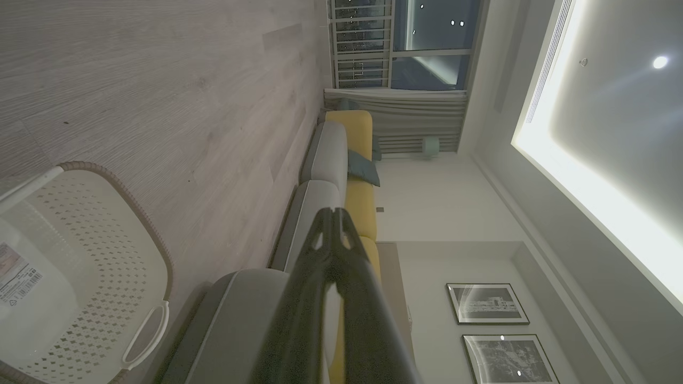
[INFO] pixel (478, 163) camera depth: 14.1 ft.
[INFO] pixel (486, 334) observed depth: 7.8 ft.
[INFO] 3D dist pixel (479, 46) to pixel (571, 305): 11.0 ft.
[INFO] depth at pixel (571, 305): 7.3 ft.
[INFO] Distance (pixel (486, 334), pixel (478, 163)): 9.1 ft.
